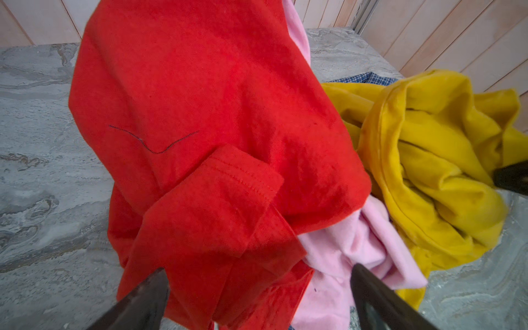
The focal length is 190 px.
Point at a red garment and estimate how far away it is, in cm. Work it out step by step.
Position in the image: (195, 73)
Edges: (115, 184), (344, 126)
Size in pixels = sqrt((344 - 115)**2 + (184 - 126)**2) = 236 px
Physical size ~ 18.0 cm
Distance from the camera = focal length * physical size / size in pixels = 190 * 18.0 / 236 = 14.5 cm
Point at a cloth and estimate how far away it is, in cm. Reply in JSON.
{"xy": [433, 134], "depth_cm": 15.2}
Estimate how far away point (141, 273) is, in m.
0.119
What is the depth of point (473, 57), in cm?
45.7
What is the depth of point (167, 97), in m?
0.132
